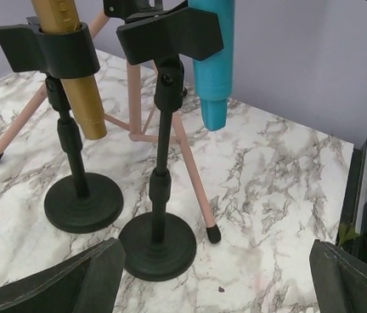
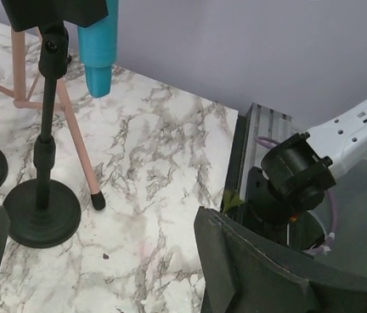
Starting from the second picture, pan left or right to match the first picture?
left
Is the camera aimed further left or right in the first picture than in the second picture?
left
